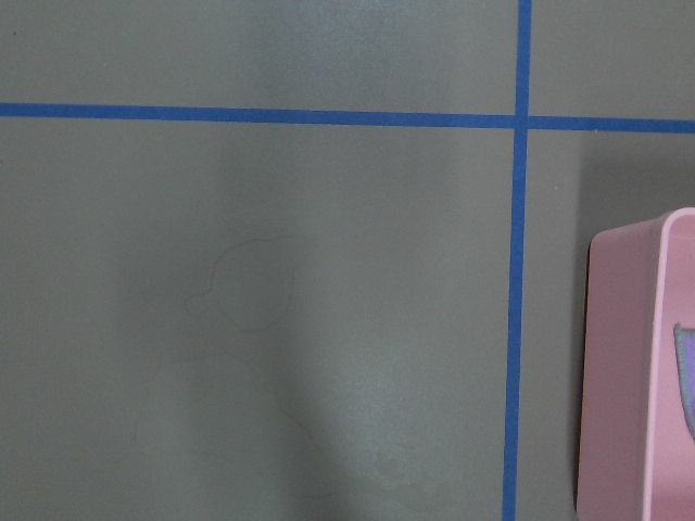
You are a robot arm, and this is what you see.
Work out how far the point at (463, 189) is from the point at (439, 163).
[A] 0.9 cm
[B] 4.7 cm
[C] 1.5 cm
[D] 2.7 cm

[D] 2.7 cm

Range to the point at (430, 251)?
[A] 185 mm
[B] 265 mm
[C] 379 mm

[C] 379 mm

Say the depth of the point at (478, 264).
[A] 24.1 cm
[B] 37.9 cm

[B] 37.9 cm

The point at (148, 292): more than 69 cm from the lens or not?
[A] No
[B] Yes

[A] No

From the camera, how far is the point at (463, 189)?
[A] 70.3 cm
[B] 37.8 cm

[B] 37.8 cm

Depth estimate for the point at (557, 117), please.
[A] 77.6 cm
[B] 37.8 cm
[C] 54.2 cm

[B] 37.8 cm

